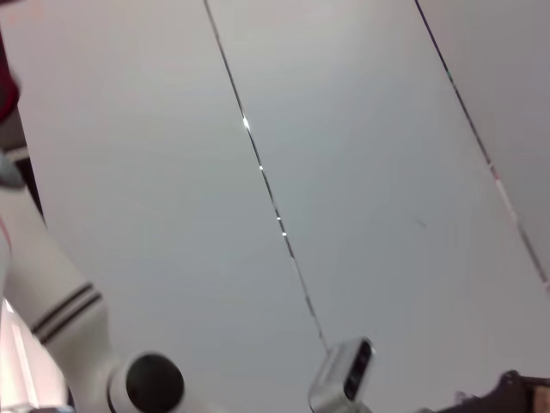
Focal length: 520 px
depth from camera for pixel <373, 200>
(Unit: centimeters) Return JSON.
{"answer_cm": 92.6}
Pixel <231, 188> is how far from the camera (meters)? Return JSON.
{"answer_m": 0.926}
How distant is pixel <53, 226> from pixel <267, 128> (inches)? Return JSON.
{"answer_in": 16.2}
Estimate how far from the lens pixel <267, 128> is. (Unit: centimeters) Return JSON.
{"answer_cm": 95.9}
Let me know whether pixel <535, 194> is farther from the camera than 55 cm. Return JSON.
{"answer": true}
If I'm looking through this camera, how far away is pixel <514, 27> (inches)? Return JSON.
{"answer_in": 37.1}
